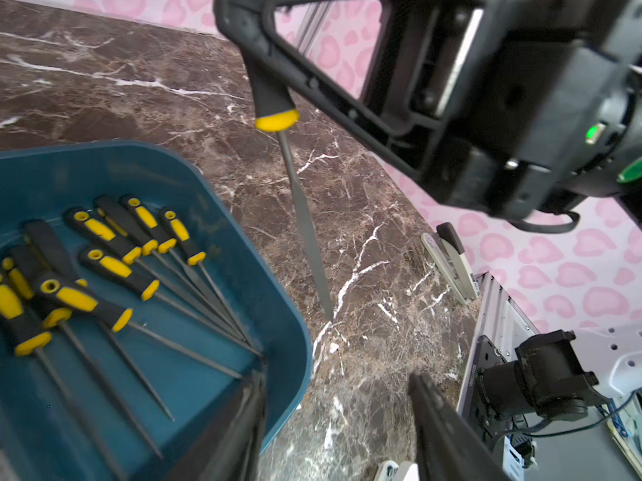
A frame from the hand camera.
**Question:** If I want the fingers aimed exactly at the storage box at <13, 169>, how do I shift them without going forward in cm?
**Answer:** 21.9 cm to the left, 3.9 cm up

**Question:** How far forward must the end effector still travel before its fingertips come level with the storage box at <13, 169> in cm?
**Answer:** ~12.3 cm

